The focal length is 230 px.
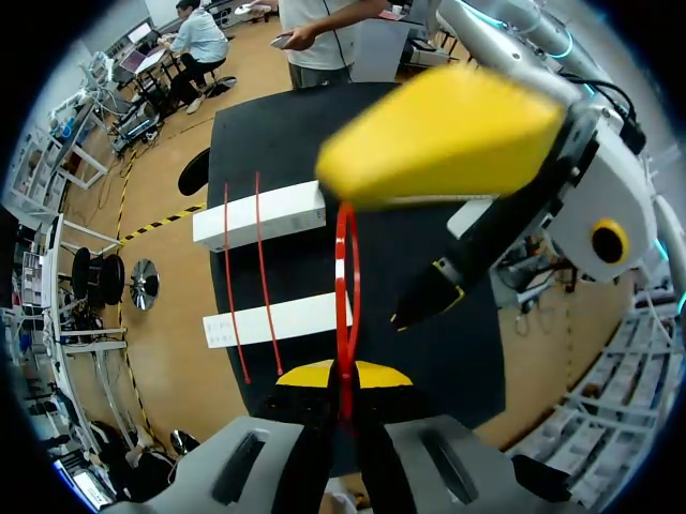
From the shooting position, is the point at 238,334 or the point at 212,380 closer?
the point at 238,334

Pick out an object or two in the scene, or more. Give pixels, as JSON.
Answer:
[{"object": "red band", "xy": [346, 289]}]

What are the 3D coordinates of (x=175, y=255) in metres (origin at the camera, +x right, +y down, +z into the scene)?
(-1.185, -0.065, 1.226)

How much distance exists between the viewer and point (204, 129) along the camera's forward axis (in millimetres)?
1410

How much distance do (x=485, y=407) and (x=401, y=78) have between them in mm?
2563

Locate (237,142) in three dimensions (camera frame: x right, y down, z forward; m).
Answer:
(-0.328, -0.362, 0.545)

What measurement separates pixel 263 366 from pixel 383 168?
51.1 cm

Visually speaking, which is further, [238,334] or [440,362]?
[440,362]

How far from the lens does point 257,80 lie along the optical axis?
1.544 m

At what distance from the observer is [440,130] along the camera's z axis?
64 millimetres

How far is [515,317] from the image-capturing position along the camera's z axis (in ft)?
4.415

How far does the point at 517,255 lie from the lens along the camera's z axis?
1132mm

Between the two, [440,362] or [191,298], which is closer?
[440,362]

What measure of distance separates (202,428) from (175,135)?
97.28 inches

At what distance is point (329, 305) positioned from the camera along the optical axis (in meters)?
0.380

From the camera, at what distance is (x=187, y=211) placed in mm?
1282

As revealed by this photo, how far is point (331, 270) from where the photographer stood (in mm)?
503

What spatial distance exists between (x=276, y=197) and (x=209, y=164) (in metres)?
0.338
